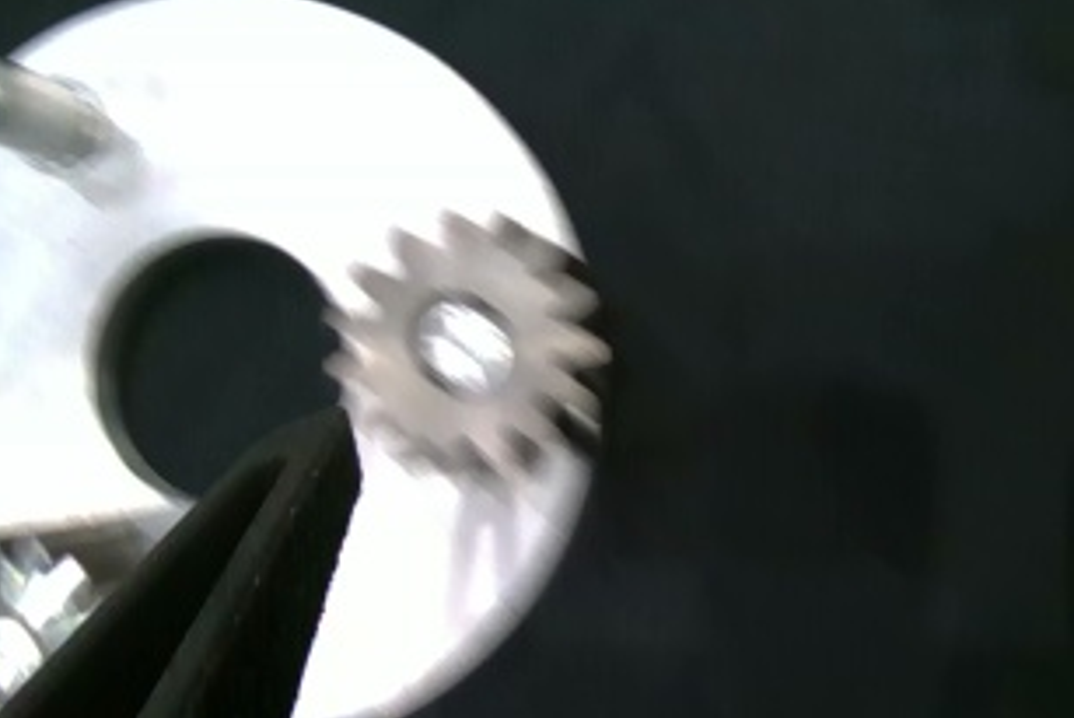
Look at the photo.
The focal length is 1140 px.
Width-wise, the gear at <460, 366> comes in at 4.6 cm.
